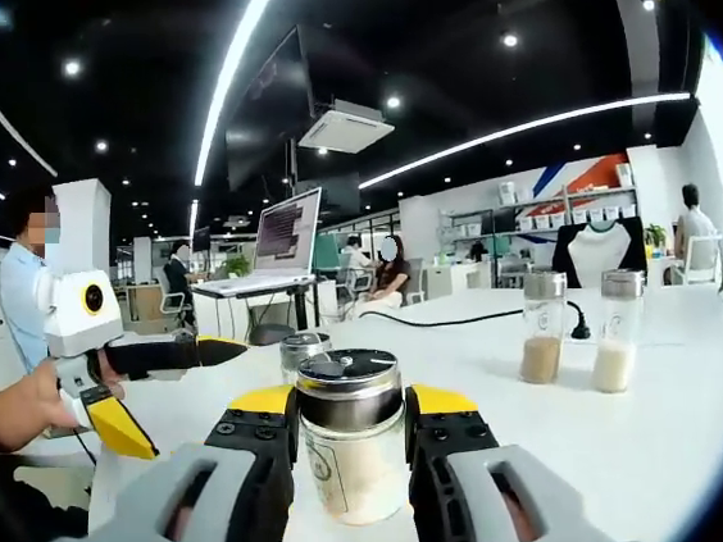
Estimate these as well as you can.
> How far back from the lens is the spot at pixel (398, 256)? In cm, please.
Roughly 253.6 cm.
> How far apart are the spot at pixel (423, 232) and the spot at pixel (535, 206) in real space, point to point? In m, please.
Roughly 2.428 m.
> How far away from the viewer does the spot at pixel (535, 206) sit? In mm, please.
I'd say 4204 mm.
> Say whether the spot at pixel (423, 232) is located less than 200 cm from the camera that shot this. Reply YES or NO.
NO
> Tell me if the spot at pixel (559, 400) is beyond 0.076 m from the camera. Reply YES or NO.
YES
